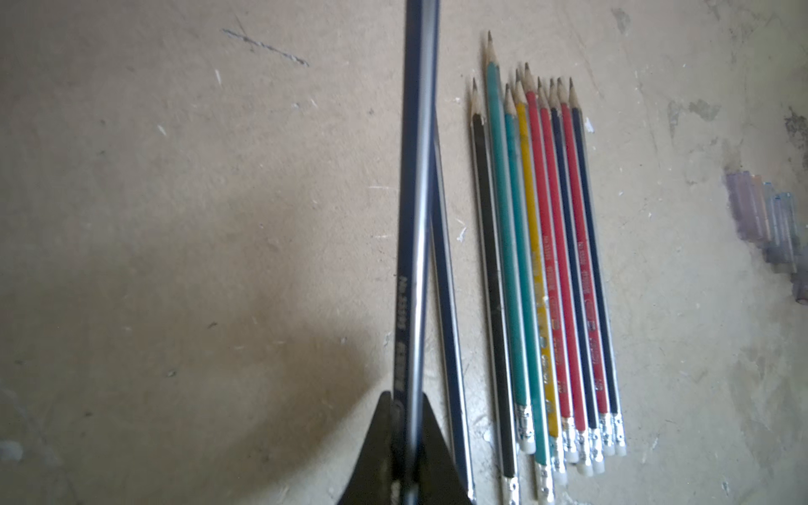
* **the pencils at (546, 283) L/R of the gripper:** Right
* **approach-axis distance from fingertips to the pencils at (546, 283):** 5 cm
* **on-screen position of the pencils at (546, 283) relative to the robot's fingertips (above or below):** Above
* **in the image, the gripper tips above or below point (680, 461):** Above
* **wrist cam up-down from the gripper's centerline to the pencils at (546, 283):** Up: 1 cm
